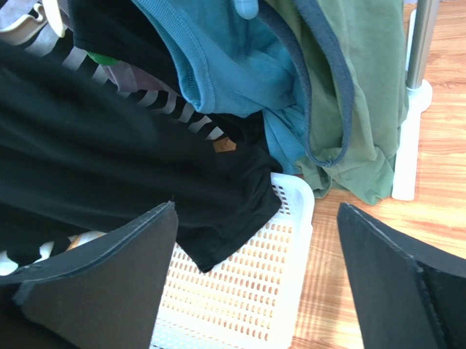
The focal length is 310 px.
Q: How far is the white perforated basket @ (229, 307) laterally from where the fingertips are? No need to be exact.
A: left by 0.04 m
Q: How far forward of the tool tip is the white perforated basket @ (229, 307), along the tool axis? No need to be exact.
A: ~0.06 m
